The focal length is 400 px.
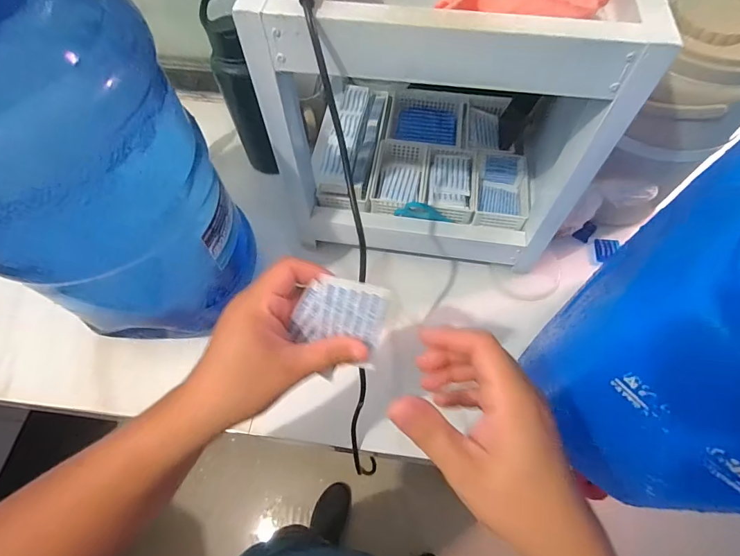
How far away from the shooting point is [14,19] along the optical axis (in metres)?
0.275

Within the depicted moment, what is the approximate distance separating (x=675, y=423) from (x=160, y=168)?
443 millimetres

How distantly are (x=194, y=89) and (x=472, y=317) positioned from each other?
2.293 ft

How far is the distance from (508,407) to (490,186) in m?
0.437

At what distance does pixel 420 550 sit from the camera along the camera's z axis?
1.186 meters

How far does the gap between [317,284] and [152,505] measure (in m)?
0.197

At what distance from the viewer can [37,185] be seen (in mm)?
301

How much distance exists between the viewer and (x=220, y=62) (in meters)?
0.555

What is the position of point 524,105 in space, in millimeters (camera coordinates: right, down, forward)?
(246, -273, 629)

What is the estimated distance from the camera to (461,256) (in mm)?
586

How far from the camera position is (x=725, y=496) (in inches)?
9.83

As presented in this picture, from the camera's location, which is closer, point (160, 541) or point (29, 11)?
point (29, 11)

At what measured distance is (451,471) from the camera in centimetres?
23.9

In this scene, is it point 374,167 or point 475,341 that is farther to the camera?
point 374,167

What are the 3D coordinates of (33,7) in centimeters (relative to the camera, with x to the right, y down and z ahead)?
(-23.8, -19.2, 29.0)

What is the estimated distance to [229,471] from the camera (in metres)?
1.299

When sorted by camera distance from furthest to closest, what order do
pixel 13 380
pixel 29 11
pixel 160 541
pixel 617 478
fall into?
pixel 160 541
pixel 13 380
pixel 617 478
pixel 29 11

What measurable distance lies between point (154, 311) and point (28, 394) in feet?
0.707

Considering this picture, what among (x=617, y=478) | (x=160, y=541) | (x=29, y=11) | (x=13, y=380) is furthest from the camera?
(x=160, y=541)

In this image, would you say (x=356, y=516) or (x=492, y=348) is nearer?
(x=492, y=348)

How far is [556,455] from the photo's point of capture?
231mm

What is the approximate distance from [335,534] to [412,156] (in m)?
1.149

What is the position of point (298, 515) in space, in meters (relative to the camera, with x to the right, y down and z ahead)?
(-0.222, 0.742, 1.261)
